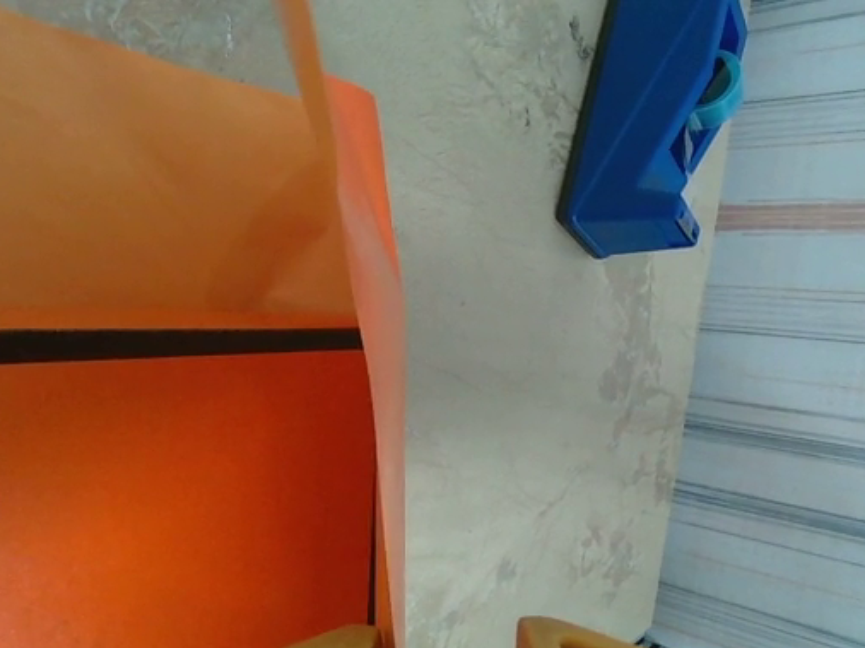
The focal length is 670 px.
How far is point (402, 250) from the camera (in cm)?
28.3
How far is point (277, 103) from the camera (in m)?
0.22
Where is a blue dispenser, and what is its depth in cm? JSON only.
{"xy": [664, 86], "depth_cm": 36.2}
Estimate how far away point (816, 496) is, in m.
0.65
